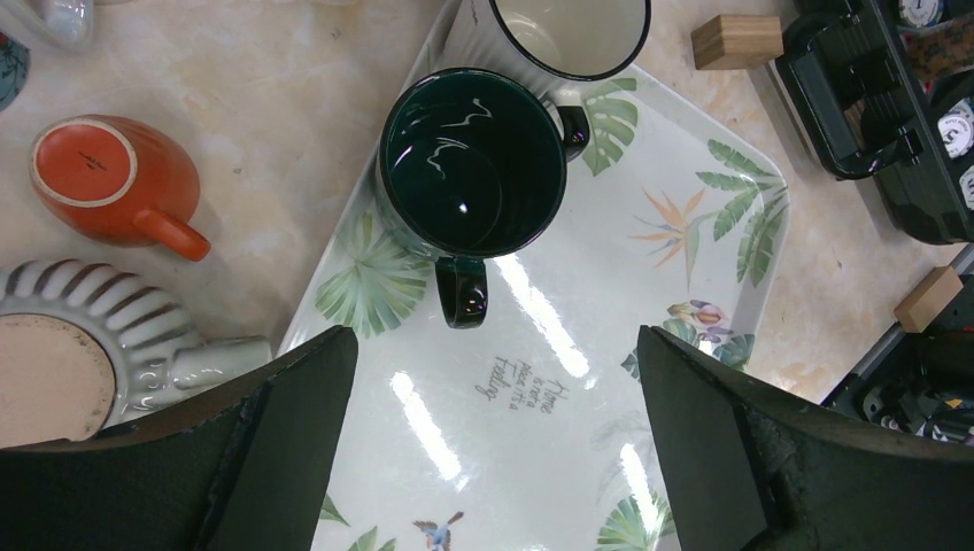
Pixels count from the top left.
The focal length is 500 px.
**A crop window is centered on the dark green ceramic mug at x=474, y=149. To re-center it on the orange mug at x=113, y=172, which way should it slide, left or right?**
Left

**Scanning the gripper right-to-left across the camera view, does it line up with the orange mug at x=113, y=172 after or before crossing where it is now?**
After

